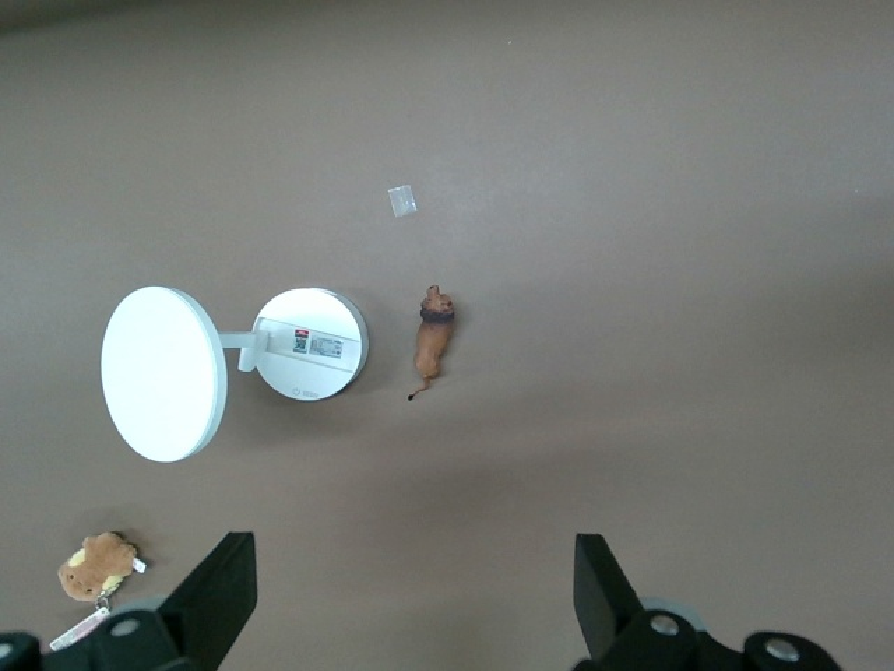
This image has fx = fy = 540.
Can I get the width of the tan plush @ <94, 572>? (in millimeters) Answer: 58 mm
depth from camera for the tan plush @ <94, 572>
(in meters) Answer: 0.607 m
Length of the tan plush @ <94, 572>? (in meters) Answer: 0.083 m
